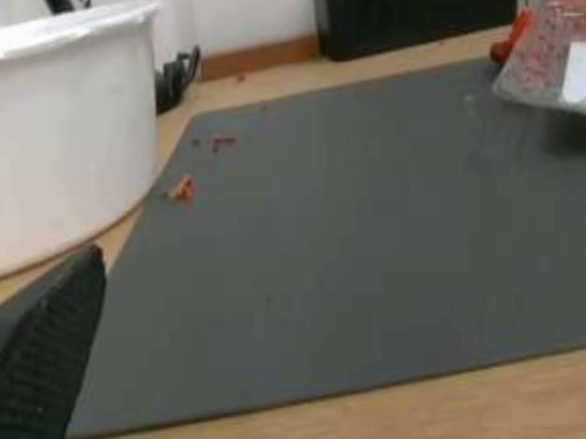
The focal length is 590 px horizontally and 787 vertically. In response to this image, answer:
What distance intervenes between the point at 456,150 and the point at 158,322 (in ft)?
0.647

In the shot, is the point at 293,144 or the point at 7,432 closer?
the point at 7,432

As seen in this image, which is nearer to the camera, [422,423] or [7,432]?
[7,432]

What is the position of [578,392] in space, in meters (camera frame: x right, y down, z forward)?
(0.082, 0.038, 0.172)

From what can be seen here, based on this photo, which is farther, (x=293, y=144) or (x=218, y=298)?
(x=293, y=144)

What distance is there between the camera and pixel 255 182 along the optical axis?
37.4 centimetres

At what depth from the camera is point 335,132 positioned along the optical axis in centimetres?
43.1

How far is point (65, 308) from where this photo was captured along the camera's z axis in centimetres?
10.6

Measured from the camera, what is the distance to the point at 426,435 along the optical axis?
0.169 m

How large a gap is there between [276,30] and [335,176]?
1.350 ft

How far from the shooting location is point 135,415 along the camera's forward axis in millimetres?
200

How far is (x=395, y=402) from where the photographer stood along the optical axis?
184mm

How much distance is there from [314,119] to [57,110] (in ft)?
0.733

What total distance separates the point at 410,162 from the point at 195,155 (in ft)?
0.566

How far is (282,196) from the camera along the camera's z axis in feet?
1.132

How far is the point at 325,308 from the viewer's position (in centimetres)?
23.5

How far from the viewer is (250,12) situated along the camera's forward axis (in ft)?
2.374

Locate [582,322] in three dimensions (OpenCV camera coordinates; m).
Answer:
(0.097, 0.026, 0.198)

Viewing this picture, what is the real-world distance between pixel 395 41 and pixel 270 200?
386mm

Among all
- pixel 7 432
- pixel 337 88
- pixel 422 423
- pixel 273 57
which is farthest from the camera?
pixel 273 57

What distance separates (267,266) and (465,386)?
0.114 metres

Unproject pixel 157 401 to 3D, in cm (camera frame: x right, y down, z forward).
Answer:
(-4.7, 4.7, 20.5)

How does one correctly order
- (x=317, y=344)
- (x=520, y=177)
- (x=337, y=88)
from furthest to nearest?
1. (x=337, y=88)
2. (x=520, y=177)
3. (x=317, y=344)
